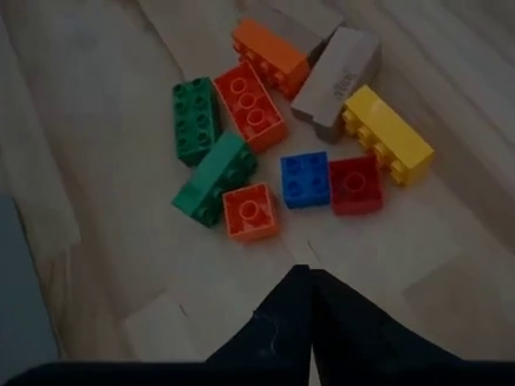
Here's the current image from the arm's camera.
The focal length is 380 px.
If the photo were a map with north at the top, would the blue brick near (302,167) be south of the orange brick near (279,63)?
yes
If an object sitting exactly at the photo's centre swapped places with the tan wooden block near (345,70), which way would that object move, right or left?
right
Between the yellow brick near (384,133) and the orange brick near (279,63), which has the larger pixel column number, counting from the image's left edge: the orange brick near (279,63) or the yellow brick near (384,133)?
the yellow brick
